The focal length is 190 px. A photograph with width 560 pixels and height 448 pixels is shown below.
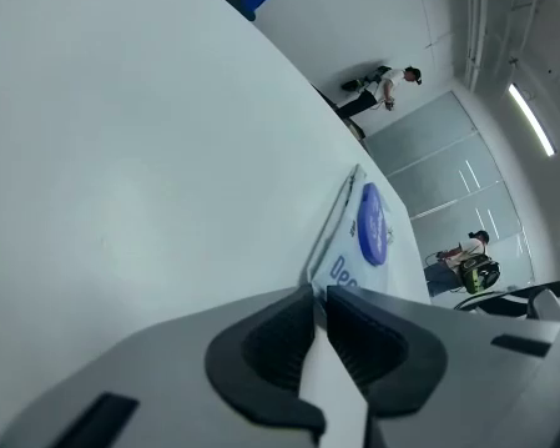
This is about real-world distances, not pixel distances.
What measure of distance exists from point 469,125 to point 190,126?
4.642 metres

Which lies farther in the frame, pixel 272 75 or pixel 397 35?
pixel 397 35

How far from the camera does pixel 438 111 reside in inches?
102.03

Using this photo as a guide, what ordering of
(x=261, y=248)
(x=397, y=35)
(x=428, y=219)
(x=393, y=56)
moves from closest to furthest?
(x=261, y=248), (x=397, y=35), (x=393, y=56), (x=428, y=219)

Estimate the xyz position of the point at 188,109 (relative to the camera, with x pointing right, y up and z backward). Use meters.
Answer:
(-0.061, 0.071, -0.105)

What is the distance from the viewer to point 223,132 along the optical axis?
121mm

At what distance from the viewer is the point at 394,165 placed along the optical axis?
339.6 centimetres

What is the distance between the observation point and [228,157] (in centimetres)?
11.8

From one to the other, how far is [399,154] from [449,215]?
1.662m

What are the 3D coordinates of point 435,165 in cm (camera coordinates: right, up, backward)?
(306.2, 111.0, -280.0)

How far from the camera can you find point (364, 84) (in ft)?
7.390

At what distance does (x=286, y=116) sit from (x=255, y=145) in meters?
0.076

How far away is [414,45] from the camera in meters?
1.616

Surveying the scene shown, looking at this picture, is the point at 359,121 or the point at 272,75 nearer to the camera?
the point at 272,75

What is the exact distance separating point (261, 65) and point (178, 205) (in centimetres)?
20.3

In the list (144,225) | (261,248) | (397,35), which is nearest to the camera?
(144,225)

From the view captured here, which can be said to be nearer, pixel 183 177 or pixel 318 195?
pixel 183 177

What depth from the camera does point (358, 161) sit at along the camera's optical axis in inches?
11.77

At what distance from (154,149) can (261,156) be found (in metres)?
0.075

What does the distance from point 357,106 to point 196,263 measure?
3121 millimetres

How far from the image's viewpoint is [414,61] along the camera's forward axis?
190.8cm

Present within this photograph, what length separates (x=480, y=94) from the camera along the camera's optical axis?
74.15 inches

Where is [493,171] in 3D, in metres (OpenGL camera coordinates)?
(3.907, 0.855, -2.028)
